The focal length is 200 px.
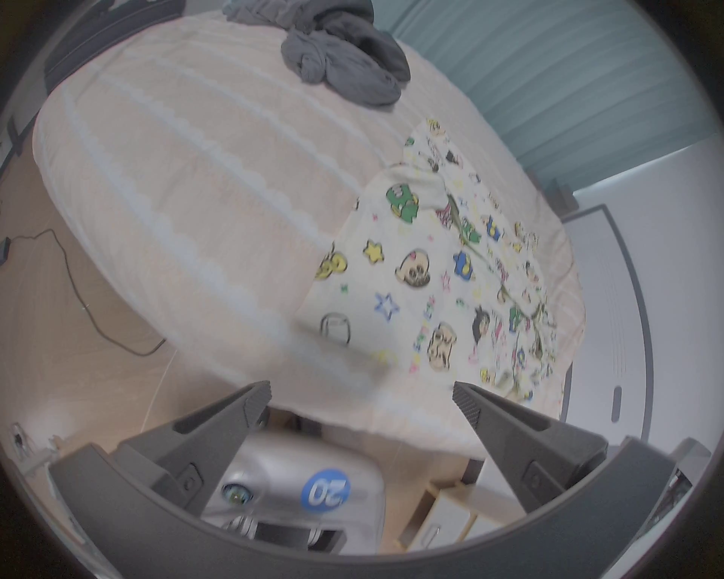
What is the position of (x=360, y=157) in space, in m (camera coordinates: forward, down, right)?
(0.202, -0.156, -0.001)

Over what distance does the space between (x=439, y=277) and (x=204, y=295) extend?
0.23 m

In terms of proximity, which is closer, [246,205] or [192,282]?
[192,282]

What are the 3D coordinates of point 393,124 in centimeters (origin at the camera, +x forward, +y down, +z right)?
(25.3, -26.5, 5.1)

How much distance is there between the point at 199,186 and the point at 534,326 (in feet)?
1.91

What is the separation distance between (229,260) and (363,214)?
125mm

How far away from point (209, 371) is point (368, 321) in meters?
0.13

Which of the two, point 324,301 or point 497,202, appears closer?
point 324,301

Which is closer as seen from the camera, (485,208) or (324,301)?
(324,301)

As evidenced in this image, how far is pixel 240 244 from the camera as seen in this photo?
0.423ft

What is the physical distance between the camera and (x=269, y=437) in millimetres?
271

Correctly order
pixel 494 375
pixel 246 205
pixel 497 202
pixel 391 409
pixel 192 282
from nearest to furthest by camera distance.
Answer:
pixel 192 282
pixel 246 205
pixel 391 409
pixel 494 375
pixel 497 202

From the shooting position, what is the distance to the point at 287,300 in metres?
0.14

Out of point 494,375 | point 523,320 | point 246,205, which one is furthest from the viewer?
point 523,320

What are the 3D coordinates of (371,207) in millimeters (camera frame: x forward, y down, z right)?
(191, -85, 10)

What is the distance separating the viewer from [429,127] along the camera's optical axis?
316 millimetres

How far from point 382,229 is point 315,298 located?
0.10 m

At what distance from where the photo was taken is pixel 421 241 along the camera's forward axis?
21.4 cm

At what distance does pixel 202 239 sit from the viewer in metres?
0.12

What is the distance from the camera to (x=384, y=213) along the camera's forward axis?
0.20m

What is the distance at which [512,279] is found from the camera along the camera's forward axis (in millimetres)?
332

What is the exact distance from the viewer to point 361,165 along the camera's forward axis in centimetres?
19.9
